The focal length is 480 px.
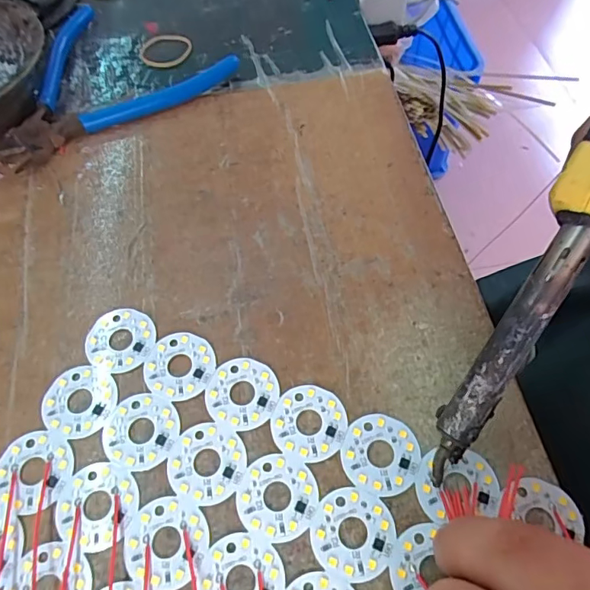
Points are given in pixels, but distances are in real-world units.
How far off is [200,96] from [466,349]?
0.217 metres

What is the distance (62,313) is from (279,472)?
12.4 cm

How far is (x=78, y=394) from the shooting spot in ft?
0.669

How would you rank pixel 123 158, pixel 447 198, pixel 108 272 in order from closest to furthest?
1. pixel 108 272
2. pixel 123 158
3. pixel 447 198

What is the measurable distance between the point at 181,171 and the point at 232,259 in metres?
0.068

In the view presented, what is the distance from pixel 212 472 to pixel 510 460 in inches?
4.61

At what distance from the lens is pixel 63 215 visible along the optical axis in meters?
0.252

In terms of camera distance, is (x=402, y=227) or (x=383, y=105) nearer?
(x=402, y=227)

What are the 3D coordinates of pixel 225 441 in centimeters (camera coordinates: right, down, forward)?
(-2.8, 5.9, 19.3)

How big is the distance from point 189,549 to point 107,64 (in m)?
0.296

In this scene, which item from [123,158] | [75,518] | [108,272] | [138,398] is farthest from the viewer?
[123,158]

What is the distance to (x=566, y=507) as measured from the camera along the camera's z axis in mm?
177

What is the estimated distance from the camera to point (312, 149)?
27.2 cm

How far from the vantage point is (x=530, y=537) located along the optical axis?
12.7 centimetres

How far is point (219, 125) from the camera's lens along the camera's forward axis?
285mm

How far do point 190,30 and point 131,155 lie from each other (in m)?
0.124

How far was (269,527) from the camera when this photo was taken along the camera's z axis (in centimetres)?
17.7

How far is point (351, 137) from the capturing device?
0.907 feet

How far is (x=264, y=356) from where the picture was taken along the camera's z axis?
0.695ft

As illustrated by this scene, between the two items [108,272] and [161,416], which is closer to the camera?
[161,416]

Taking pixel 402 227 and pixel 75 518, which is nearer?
pixel 75 518

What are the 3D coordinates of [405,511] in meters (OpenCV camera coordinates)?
(0.041, 0.081, 0.180)

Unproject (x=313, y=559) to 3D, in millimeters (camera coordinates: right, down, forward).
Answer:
(7, 96, 173)
